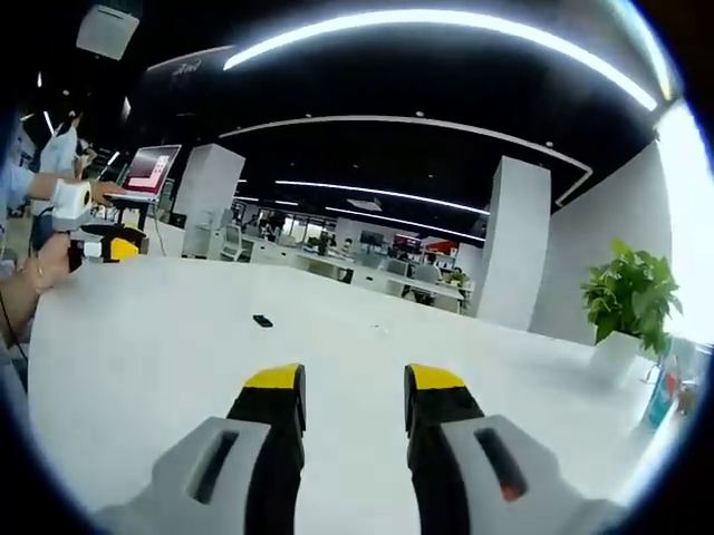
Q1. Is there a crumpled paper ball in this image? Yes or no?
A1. No.

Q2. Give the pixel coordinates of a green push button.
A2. I'd need a view that shows the green push button, and this one doesn't.

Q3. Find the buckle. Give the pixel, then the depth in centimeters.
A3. (262,321), 36 centimeters

